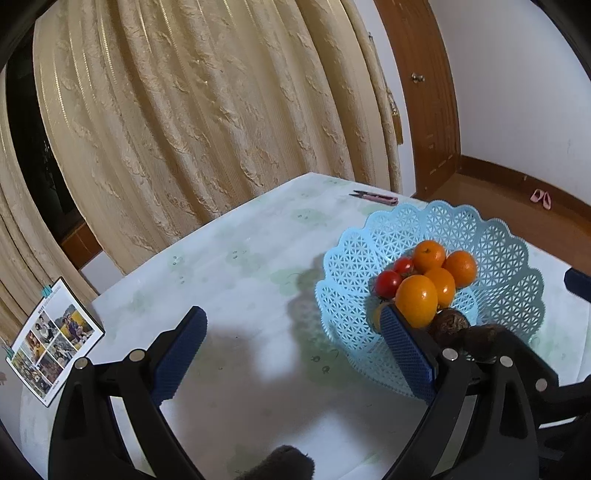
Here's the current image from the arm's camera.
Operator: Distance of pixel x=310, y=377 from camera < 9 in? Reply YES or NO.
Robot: YES
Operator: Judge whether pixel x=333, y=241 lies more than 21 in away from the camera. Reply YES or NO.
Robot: NO
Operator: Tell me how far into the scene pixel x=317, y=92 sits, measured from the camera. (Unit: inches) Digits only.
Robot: 26.0
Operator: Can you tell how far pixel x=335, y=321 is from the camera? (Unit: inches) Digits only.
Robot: 6.5
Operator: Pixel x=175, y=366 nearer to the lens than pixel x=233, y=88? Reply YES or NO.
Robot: YES
